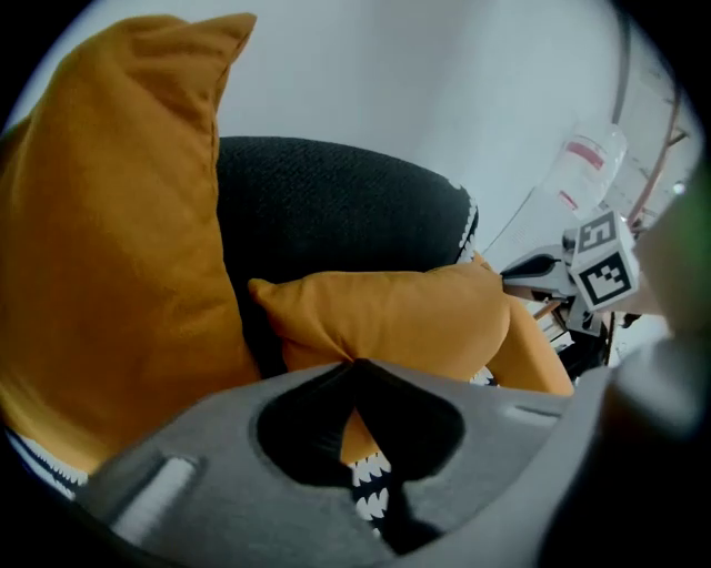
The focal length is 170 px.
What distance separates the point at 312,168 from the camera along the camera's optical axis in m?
0.144

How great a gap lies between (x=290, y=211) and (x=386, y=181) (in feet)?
0.393

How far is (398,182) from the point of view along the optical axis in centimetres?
19.4

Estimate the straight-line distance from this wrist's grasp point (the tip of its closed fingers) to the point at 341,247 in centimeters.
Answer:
12.5

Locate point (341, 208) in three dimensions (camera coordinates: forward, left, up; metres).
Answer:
(0.172, 0.015, 0.078)

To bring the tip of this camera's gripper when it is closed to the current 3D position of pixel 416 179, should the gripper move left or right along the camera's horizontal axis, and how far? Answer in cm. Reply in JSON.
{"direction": "right", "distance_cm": 7.7}

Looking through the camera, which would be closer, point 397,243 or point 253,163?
point 253,163

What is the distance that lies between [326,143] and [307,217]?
90 millimetres

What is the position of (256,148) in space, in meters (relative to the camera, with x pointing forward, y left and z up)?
(0.118, 0.092, 0.123)

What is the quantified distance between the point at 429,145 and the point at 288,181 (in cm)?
23.4

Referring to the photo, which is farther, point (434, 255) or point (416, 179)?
point (434, 255)

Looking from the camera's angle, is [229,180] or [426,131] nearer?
[229,180]

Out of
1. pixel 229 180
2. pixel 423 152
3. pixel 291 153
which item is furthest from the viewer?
pixel 423 152

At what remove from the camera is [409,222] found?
22.6 cm

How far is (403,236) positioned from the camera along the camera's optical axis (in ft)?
0.765

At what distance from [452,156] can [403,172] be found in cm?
15.3

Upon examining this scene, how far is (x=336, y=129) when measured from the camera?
15.8 centimetres

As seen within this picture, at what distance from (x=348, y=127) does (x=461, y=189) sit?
235mm

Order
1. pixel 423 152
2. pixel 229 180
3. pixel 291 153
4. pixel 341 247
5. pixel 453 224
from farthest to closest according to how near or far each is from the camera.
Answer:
pixel 453 224 → pixel 423 152 → pixel 341 247 → pixel 291 153 → pixel 229 180

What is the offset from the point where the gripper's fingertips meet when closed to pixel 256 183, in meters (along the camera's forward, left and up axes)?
(0.014, 0.096, 0.140)

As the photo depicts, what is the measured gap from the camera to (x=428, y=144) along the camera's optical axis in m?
0.213

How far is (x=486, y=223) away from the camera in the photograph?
50.8 cm

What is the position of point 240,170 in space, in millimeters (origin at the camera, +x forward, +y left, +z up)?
(114, 101, 97)

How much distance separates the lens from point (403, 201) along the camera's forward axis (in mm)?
207

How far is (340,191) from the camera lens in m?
0.164

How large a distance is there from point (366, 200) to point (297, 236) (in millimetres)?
88
